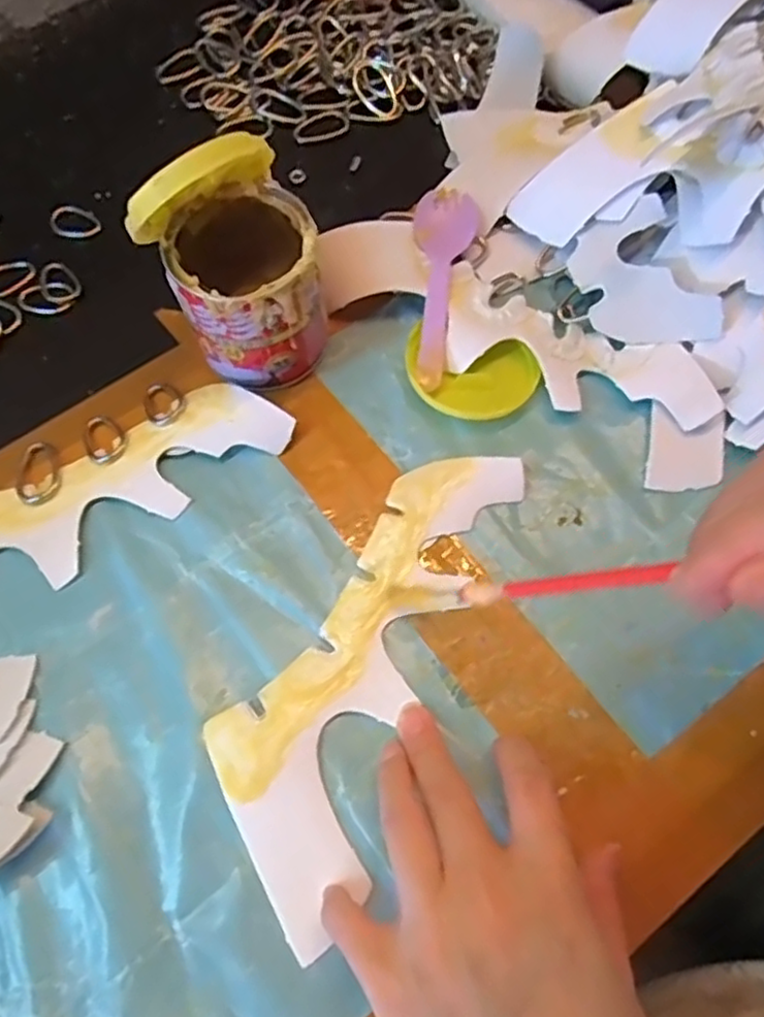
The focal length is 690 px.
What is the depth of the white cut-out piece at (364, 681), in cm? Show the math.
Edge pixels: (496, 458), (302, 968)
Physical size ~ 23.2 cm
Size in the image = sqrt((496 - 302)**2 + (968 - 458)**2) = 546 px
Distance = focal length * physical size / size in the image = 690 * 23.2 / 546 = 29.3 cm
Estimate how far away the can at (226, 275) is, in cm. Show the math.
Edge pixels: (174, 158), (309, 374)
Physical size ~ 11.2 cm
Size in the image = sqrt((309 - 174)**2 + (374 - 158)**2) = 255 px
Distance = focal length * physical size / size in the image = 690 * 11.2 / 255 = 30.3 cm
